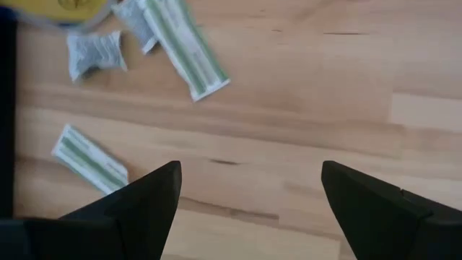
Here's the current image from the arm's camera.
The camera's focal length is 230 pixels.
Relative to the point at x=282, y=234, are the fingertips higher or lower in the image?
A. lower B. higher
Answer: B
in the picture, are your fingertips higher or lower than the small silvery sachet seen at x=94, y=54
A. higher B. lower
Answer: B
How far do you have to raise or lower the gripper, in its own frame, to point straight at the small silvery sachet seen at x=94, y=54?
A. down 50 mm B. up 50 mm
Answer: B
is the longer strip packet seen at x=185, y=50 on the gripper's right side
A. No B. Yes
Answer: A
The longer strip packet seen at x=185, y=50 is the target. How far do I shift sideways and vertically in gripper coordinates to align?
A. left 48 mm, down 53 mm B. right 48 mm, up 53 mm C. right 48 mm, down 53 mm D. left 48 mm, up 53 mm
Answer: D
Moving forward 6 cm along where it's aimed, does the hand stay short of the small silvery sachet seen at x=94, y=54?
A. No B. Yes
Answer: B
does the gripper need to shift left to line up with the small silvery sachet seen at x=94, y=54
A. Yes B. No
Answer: A
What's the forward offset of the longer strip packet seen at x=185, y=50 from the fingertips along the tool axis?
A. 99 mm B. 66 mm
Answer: A
